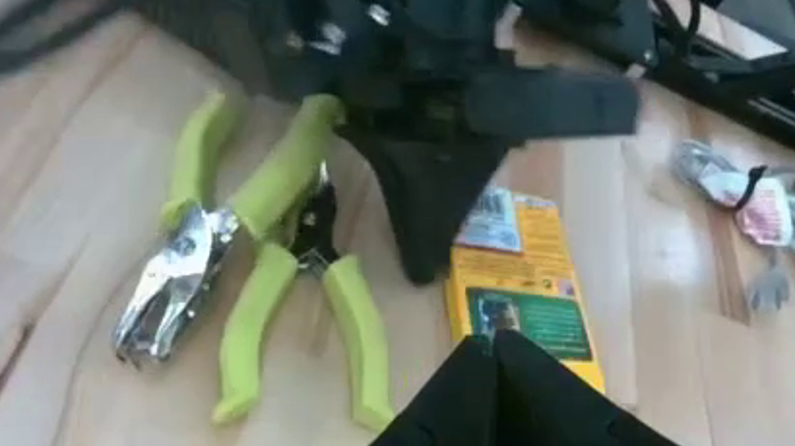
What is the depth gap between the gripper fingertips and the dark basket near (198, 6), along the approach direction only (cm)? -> 21.7
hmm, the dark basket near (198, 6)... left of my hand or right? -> left
